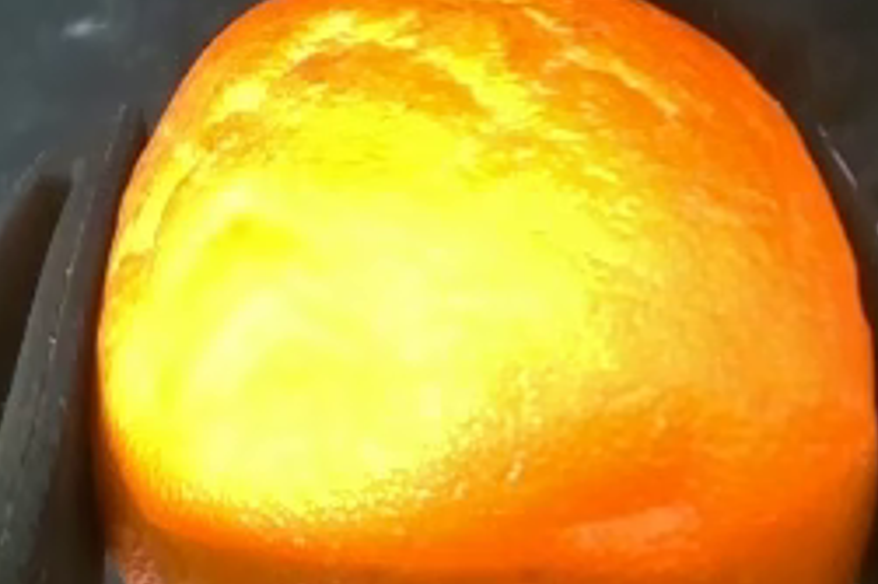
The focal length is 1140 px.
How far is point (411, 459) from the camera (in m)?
0.082
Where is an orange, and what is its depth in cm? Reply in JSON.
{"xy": [491, 358], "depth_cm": 8.1}
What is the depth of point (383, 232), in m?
0.085
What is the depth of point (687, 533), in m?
0.084
